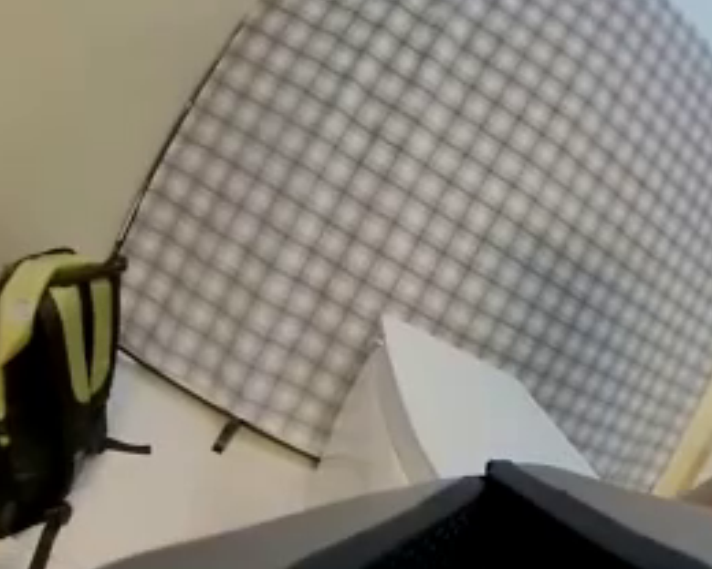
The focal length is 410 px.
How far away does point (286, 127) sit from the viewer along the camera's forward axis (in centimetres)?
104.1

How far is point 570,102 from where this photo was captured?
97.4 centimetres

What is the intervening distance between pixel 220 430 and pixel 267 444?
0.139 m

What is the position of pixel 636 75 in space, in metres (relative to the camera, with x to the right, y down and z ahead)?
(0.803, -0.643, 0.958)

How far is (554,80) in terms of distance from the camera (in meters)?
0.967

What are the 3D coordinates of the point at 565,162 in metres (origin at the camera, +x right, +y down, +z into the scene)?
(0.559, -0.340, 1.004)

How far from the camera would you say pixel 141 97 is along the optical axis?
85.4cm

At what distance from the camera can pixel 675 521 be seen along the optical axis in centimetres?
6.0

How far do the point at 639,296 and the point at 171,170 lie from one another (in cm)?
140.9

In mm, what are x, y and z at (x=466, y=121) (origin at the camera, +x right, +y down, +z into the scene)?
(271, -425, 999)

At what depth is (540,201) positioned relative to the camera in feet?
3.349

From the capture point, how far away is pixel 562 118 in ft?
3.223

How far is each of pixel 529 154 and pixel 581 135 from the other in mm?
176

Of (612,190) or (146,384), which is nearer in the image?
(612,190)

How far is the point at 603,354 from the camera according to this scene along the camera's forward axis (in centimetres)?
112.1

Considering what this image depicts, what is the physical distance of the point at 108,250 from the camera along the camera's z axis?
3.540 feet

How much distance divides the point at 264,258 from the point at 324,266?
6.01 inches

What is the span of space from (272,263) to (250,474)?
0.516m

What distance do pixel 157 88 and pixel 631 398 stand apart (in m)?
1.616
